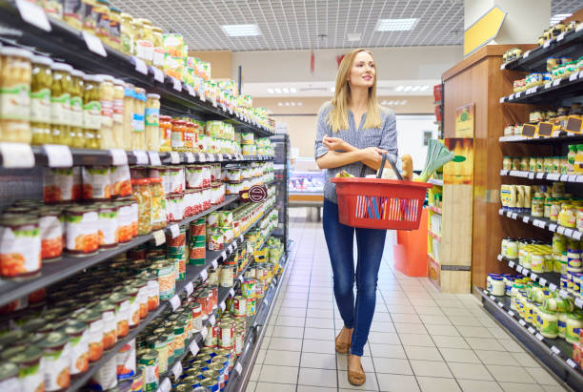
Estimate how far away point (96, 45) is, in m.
1.211
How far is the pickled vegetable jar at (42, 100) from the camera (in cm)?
110.2
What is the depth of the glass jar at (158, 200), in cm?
174.0
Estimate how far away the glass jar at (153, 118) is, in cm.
168.1
